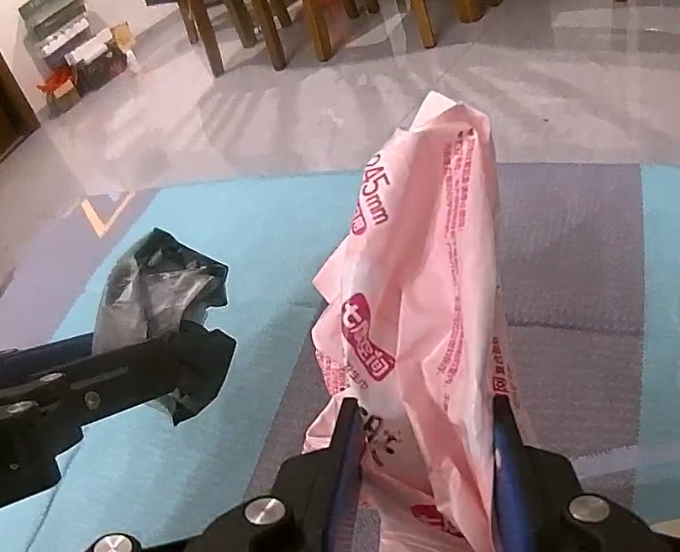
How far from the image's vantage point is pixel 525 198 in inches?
11.39

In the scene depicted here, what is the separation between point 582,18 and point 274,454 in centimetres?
142.6

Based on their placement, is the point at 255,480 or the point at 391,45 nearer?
the point at 255,480

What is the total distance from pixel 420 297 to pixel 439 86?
1.13 m

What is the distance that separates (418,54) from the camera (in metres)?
1.31

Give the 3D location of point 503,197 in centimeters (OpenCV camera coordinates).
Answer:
(9.7, -4.8, 29.6)

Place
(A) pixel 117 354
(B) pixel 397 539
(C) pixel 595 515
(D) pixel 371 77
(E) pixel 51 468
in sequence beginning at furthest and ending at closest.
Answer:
(D) pixel 371 77, (A) pixel 117 354, (B) pixel 397 539, (E) pixel 51 468, (C) pixel 595 515

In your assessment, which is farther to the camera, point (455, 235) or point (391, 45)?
point (391, 45)

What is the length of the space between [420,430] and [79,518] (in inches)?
9.51

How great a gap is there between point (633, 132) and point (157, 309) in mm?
892

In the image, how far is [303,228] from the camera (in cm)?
34.3

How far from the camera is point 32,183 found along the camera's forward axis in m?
1.95

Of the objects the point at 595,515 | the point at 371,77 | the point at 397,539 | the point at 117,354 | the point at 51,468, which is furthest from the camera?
the point at 371,77

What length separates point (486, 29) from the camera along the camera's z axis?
1.30 m

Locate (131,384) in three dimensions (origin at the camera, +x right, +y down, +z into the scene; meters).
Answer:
(-0.060, 0.030, 0.136)

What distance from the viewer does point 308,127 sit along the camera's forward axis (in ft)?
3.96

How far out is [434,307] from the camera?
11.5 centimetres

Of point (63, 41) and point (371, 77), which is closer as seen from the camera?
point (371, 77)

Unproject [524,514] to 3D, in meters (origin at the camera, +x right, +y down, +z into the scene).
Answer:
(0.028, 0.038, 0.072)

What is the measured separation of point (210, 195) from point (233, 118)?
109.0 centimetres

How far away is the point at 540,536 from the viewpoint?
0.221 feet

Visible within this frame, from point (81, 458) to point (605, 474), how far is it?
0.933 ft

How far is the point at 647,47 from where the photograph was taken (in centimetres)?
98.6
